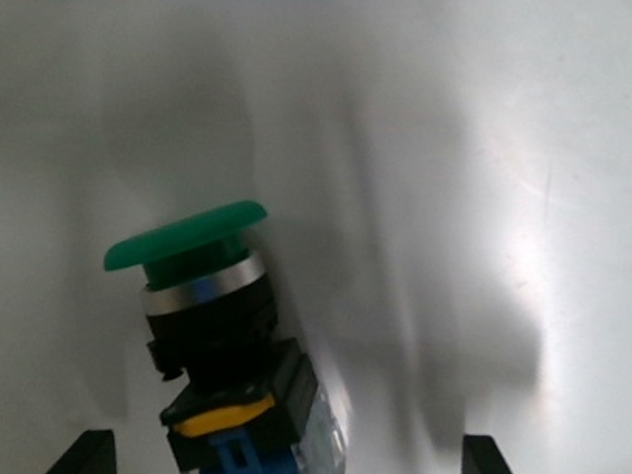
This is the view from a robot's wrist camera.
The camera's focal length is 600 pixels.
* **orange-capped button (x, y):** Not in the image.
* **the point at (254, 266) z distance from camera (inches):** 5.6
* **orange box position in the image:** Not in view.
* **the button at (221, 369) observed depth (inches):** 5.4
